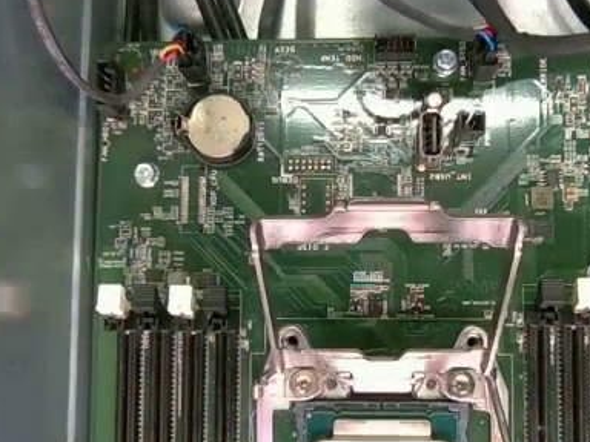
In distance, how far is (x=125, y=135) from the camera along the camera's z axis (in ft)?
0.66

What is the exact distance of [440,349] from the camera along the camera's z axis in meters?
0.17

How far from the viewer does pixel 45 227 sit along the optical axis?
0.18m

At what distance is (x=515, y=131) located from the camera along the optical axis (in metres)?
0.19

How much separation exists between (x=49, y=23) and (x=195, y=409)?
11.9 cm

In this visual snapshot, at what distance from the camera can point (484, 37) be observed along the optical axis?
0.564 ft

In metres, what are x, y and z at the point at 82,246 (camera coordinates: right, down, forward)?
(-0.065, 0.008, 0.193)

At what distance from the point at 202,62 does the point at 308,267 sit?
7.2 cm

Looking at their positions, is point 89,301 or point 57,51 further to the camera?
point 89,301

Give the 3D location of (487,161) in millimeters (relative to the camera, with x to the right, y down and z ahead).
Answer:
(60, -18, 187)

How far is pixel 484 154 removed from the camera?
0.19 metres

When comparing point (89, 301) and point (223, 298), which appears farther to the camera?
point (89, 301)

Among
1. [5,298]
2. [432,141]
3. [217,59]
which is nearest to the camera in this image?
[5,298]

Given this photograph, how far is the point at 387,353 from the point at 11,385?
103 millimetres

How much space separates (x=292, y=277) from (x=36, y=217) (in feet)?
0.24

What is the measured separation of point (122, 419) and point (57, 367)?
0.03 m

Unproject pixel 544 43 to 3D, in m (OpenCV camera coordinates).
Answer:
(0.074, -0.053, 0.179)

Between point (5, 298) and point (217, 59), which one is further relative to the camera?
point (217, 59)

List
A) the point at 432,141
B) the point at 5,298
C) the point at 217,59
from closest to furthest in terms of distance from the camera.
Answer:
the point at 5,298 < the point at 432,141 < the point at 217,59

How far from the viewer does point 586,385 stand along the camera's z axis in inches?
6.69

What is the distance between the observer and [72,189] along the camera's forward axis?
0.19 metres

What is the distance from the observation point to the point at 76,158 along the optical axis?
7.63 inches
